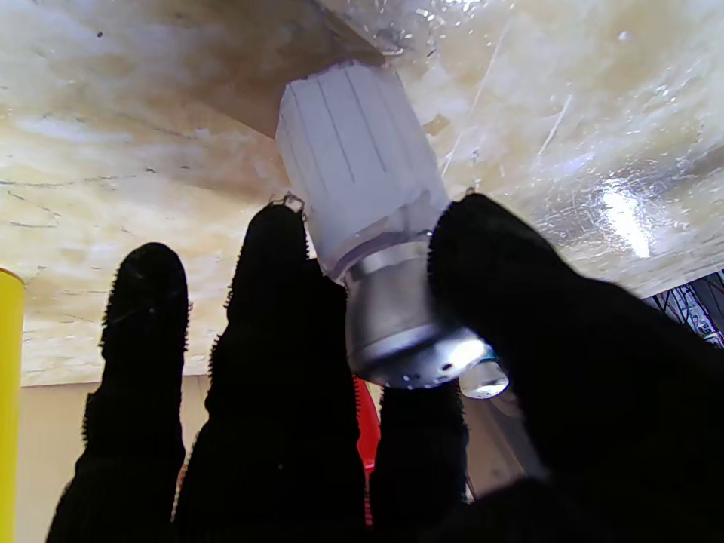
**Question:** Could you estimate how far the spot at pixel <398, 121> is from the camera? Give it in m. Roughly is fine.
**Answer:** I'd say 0.11 metres.

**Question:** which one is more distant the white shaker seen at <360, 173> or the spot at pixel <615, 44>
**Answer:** The spot at pixel <615, 44> is the more distant one.

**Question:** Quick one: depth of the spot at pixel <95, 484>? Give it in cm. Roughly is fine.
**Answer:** 8 centimetres from the camera.

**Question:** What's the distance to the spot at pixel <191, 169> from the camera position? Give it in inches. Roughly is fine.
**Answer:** Roughly 6 inches.

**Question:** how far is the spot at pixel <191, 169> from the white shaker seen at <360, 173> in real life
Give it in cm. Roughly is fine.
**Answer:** Around 8 centimetres.

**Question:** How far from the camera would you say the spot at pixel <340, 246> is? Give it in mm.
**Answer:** 104 millimetres or so.

